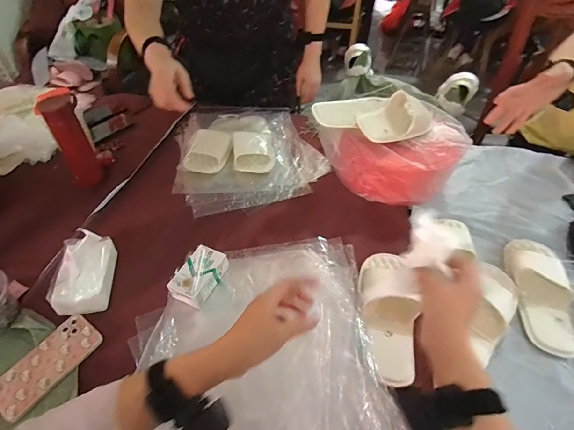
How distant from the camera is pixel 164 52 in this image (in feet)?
2.162

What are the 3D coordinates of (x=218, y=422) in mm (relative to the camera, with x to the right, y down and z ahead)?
(-73, 218, 344)

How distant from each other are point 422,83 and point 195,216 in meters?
2.305

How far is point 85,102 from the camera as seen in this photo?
98.7 centimetres

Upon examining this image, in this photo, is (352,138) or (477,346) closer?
(477,346)

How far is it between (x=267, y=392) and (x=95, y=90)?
5.170 feet

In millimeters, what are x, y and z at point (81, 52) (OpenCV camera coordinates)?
(-948, -749, 1455)

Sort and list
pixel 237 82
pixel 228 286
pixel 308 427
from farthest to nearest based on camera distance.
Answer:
pixel 237 82 > pixel 228 286 > pixel 308 427

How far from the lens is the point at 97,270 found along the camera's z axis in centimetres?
57.3

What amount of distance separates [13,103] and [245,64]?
66.8cm

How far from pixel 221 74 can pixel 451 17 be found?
1.728 meters

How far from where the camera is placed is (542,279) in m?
0.641

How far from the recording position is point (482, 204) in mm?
804

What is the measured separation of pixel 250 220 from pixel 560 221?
665 millimetres

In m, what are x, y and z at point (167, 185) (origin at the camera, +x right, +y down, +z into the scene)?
(-0.294, -0.073, 0.794)

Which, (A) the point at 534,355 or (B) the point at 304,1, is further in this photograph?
(B) the point at 304,1

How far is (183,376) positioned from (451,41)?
2430 mm

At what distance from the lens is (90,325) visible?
21.80 inches

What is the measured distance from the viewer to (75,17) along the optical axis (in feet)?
4.705

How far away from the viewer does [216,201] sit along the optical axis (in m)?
0.765

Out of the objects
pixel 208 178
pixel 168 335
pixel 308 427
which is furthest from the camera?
pixel 208 178

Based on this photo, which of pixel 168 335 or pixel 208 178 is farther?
pixel 208 178

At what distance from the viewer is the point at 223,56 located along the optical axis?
968 millimetres
